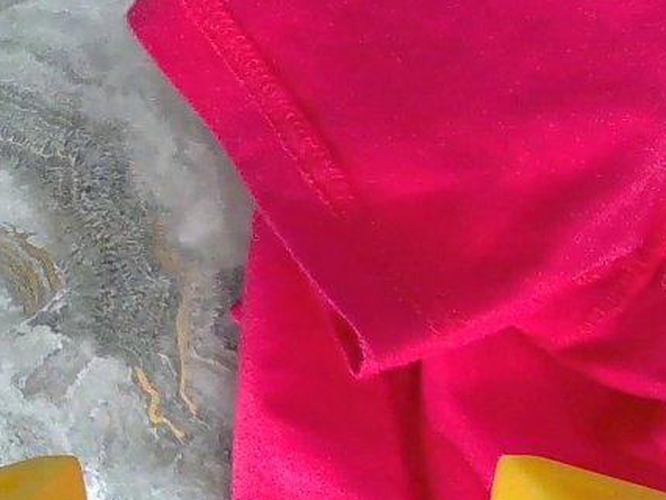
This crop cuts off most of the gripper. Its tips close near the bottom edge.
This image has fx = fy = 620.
Input: Distance of the red cloth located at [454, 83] from the gripper fingertips?
A. 9.8 cm B. 19.1 cm C. 72.7 cm D. 37.3 cm
Output: A.
